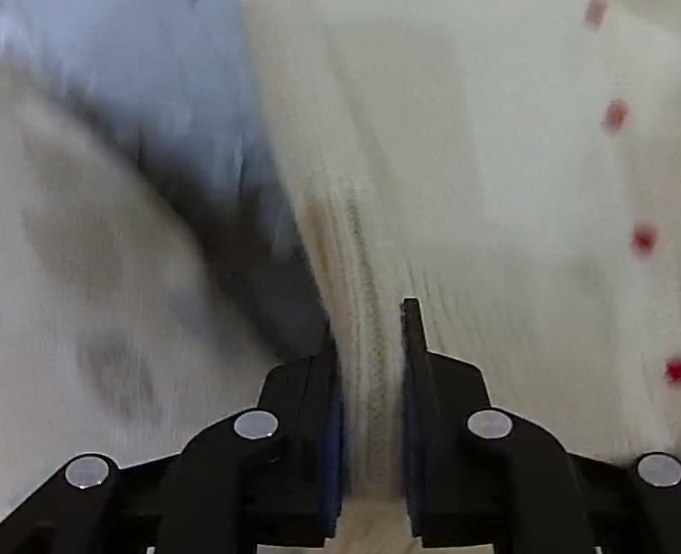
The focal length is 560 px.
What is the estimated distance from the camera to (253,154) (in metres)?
0.29

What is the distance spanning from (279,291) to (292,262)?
0.02 m

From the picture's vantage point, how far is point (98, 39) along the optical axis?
26.9 cm

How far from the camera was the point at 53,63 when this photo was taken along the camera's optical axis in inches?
10.39

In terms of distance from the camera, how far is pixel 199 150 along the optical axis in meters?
0.28

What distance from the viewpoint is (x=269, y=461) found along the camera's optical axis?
0.08m

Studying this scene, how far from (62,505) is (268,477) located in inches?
1.21

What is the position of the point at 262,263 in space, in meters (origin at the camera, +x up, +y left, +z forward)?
(0.006, 0.040, 0.285)

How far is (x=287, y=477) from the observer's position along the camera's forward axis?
8.0 cm

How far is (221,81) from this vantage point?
0.939 ft

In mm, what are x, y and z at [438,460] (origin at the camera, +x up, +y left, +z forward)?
(-28, -14, 80)

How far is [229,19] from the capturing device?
0.28 metres

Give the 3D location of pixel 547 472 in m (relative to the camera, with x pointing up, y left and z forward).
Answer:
(-0.028, -0.028, 0.071)

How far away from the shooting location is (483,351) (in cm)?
18.9

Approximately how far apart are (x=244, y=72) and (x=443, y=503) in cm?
26.7
